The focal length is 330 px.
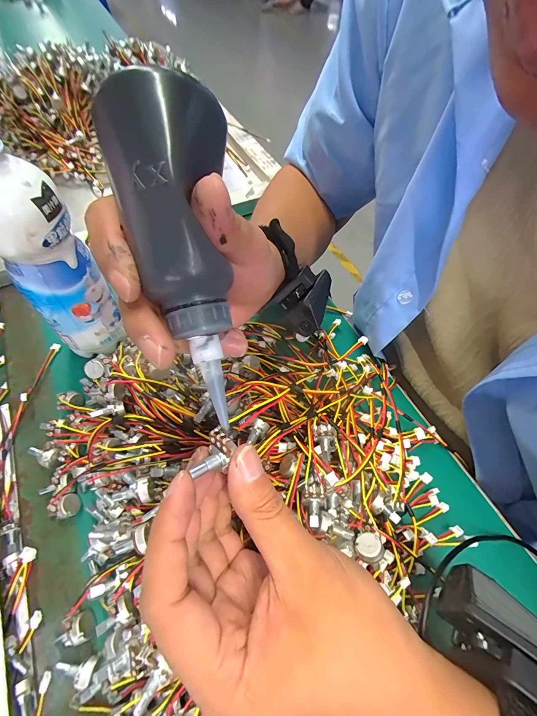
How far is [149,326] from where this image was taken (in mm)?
143

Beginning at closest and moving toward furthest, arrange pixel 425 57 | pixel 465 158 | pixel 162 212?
pixel 162 212, pixel 465 158, pixel 425 57

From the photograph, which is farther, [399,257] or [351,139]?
[351,139]

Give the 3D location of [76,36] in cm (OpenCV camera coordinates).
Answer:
(-52.2, -87.4, 88.6)

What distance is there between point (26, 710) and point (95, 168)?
612 mm

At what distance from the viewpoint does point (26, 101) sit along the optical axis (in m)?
0.547

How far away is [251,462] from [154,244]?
106mm

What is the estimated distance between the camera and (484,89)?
16.5 centimetres

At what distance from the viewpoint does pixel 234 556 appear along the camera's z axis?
0.589ft

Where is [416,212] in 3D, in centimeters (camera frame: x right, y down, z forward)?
(10.2, -10.1, 22.5)

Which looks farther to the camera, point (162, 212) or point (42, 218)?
point (42, 218)

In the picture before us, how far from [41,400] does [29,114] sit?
0.527m

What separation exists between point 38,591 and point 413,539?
0.900 ft

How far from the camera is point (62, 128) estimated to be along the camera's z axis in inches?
21.73

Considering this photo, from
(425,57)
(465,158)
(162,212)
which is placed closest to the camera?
(162,212)

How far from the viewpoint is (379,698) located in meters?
0.130

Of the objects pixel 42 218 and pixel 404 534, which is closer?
pixel 42 218

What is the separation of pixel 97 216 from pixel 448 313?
25.3 cm

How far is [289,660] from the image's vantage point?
0.126 metres

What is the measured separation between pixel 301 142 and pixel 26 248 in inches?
11.04

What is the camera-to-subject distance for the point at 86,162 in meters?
0.512

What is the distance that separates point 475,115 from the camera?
0.559 feet

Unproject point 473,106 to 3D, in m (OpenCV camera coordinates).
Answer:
(0.106, -0.130, 0.169)
